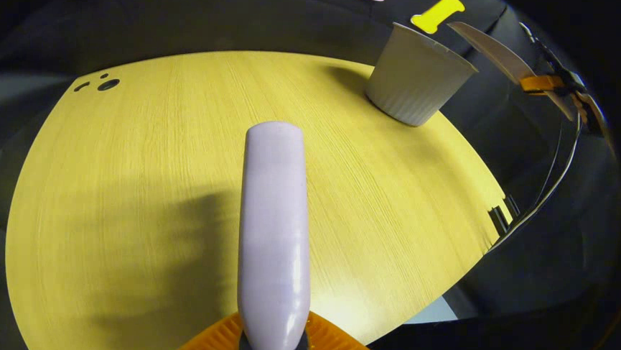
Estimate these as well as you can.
<question>Work out how far the spot at (293, 107) is from the spot at (322, 190). (Unit: inches)</question>
<answer>7.8 in</answer>
<question>Which is closer to where the photo was taken from, the spot at (282, 120) or the spot at (347, 116)?</question>
<answer>the spot at (282, 120)</answer>
<question>Tell me the distance from the viewpoint to the spot at (377, 109). (Unit: inches)</question>
<answer>19.9 in</answer>
<question>Could you estimate how much farther the spot at (293, 107) is from the camera than the spot at (290, 292)? (Unit: inches)</question>
<answer>12.0 in</answer>
<question>depth from camera for the spot at (322, 190)
(Unit: inches)</question>
<answer>11.7 in</answer>
<question>What depth does the camera see the spot at (205, 267) at? (Unit: inches)</question>
<answer>7.4 in</answer>
<question>Tell me the distance between the spot at (290, 292) and the spot at (205, 267). (Unit: inches)</question>
<answer>5.4 in</answer>
